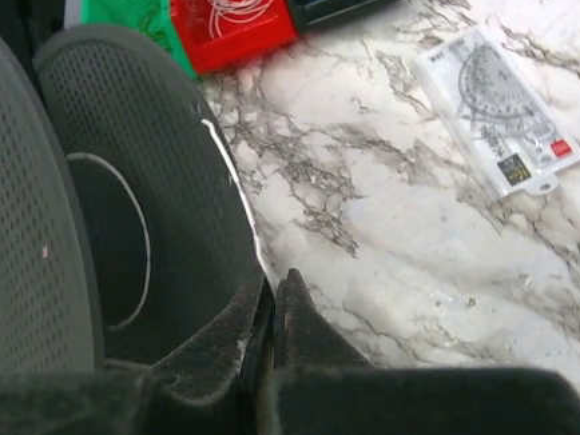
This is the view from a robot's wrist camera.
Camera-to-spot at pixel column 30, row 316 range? about 15.8cm
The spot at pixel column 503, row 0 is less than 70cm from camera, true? yes
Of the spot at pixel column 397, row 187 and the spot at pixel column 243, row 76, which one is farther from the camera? the spot at pixel column 243, row 76
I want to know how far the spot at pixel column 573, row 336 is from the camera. about 37.3cm
